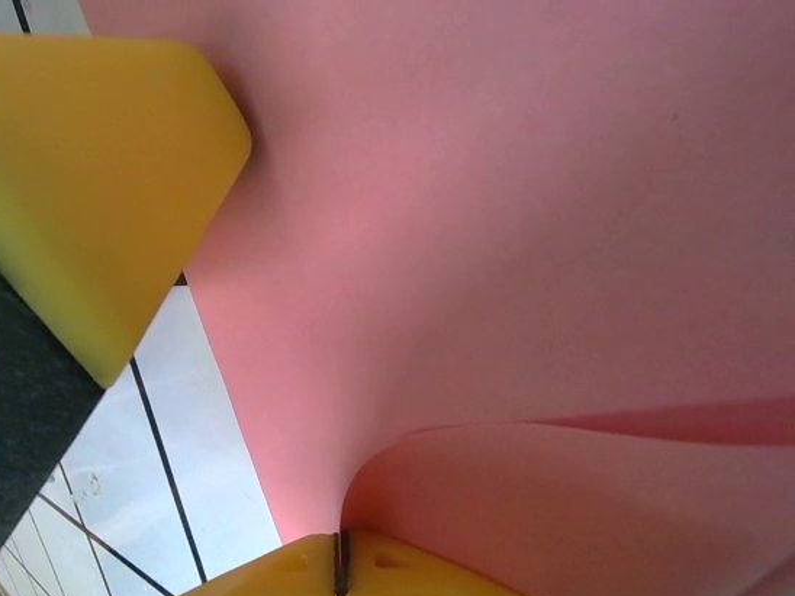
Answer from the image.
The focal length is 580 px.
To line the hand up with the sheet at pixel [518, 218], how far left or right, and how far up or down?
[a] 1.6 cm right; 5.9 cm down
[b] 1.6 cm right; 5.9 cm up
b
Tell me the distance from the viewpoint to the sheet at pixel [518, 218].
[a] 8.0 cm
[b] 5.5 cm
b
